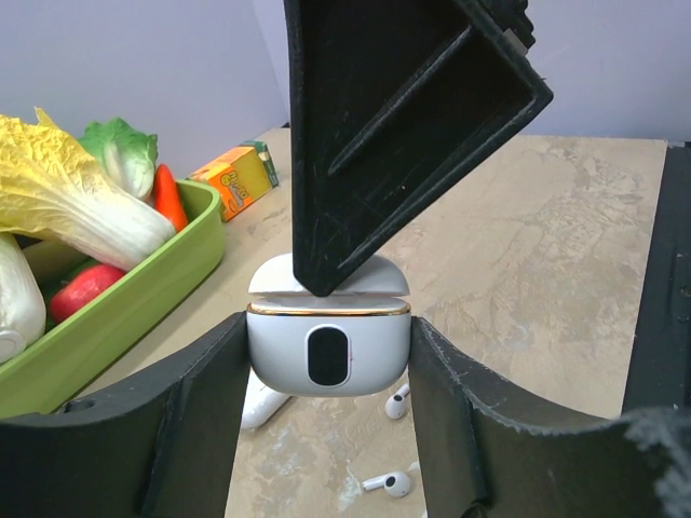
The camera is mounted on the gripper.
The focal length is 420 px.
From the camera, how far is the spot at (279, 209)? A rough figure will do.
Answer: 605 mm
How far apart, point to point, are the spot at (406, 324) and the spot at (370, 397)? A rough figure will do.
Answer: 216 mm
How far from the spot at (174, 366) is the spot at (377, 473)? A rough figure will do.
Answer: 229 mm
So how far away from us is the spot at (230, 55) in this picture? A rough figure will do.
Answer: 781 mm
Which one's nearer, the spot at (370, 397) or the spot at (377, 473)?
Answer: the spot at (377, 473)
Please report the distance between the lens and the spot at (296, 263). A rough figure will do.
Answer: 122 mm
